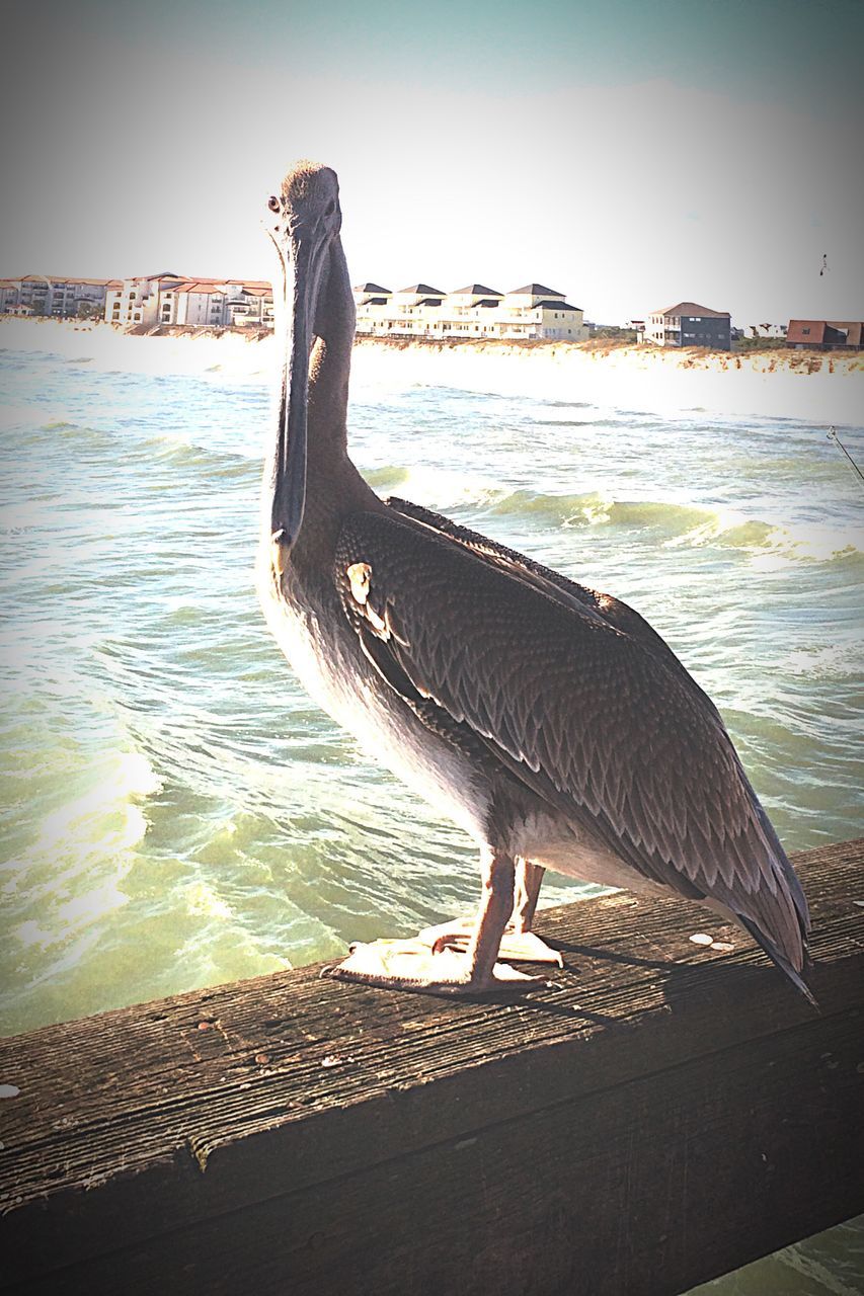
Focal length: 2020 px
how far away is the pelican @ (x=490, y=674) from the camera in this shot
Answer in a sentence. The depth at the pelican @ (x=490, y=674) is 1.74m.
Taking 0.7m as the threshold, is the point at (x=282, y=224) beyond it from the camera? yes
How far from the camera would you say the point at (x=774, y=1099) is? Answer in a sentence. Measured from the camera, the point at (x=774, y=1099) is 1.67m away.
